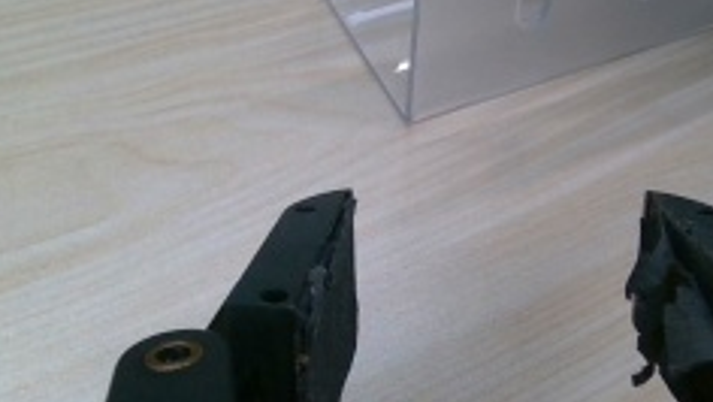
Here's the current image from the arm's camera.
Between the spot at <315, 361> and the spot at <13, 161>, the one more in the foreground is the spot at <315, 361>.
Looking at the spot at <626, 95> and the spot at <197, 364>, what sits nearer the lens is the spot at <197, 364>.
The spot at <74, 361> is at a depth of 5.9 in.
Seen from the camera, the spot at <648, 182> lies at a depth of 7.0 in.
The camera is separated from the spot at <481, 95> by 7.5 in.
